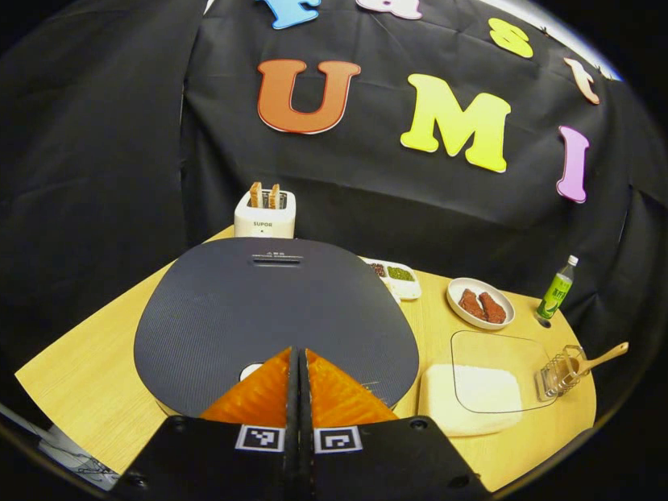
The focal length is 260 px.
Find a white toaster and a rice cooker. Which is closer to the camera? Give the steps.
White toaster: pixel (265, 212), depth: about 48.5 cm
Rice cooker: pixel (277, 316), depth: about 18.0 cm
Compare the depths: 18.0 < 48.5
Closer: rice cooker
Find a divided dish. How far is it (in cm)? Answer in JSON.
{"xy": [392, 275], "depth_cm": 59.2}
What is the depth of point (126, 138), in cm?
55.3
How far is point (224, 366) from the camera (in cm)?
13.8
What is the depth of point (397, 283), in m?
0.555
